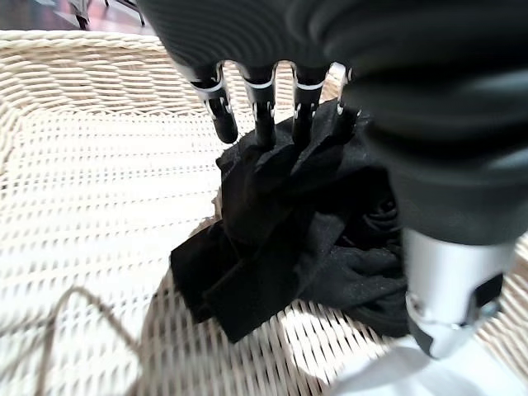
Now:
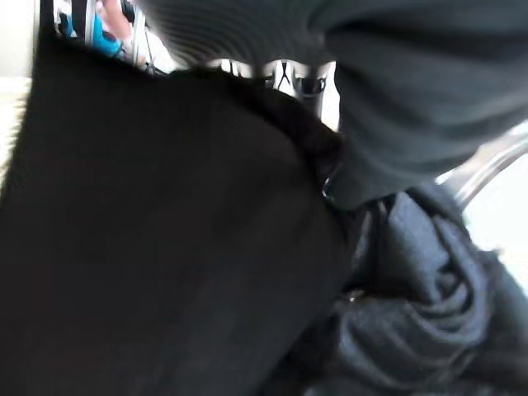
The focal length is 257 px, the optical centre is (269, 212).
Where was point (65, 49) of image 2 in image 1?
moved
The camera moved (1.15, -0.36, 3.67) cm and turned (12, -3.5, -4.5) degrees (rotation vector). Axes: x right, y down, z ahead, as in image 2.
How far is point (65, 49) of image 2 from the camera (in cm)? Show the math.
Match in image 1: it moved, so can't triangulate
Estimated depth ≈ 7.0 cm
